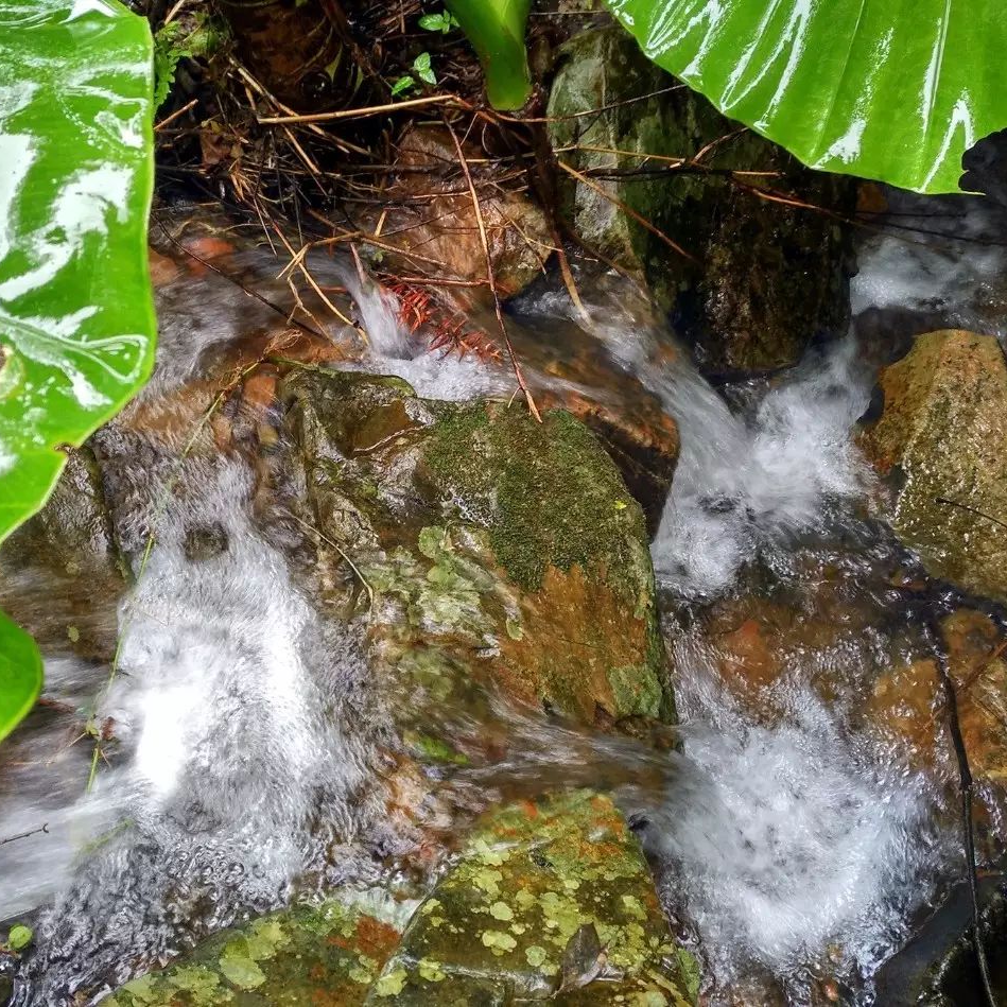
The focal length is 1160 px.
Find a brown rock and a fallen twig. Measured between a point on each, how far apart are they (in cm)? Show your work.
Brown rock: pixel (455, 222), depth ≈ 103.0 cm
Fallen twig: pixel (489, 270), depth ≈ 98.6 cm
Gap in the image plane ≈ 5.6 cm
Depth gap = 103.0 - 98.6 = 4.4 cm
Distance = sqrt(gap in the image plane^2 + depth gap^2) = sqrt(5.6^2 + 4.4^2) = 7.1 cm
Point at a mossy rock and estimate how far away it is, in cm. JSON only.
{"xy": [481, 548], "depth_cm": 84.1}
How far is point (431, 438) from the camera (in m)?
0.870
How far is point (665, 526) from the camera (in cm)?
101.5
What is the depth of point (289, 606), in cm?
91.9
